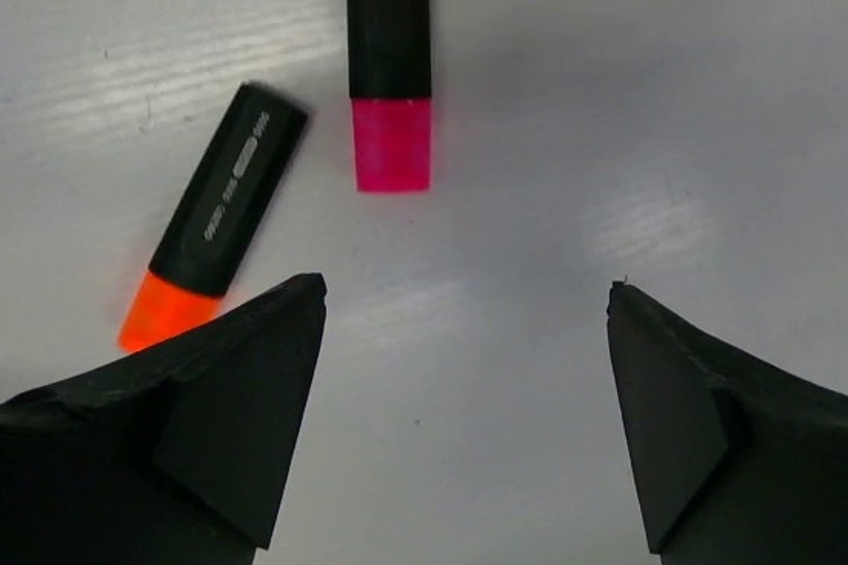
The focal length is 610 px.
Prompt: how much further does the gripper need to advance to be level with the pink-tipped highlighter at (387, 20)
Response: Estimated 8.8 cm.

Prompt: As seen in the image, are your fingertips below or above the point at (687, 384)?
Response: In the image, the fingertips are above the point at (687, 384).

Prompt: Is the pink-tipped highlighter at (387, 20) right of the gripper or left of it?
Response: left

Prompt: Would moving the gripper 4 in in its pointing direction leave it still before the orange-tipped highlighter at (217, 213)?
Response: nope

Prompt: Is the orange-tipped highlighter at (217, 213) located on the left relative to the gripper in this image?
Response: yep

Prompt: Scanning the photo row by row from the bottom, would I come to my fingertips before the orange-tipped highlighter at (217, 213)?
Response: Yep.

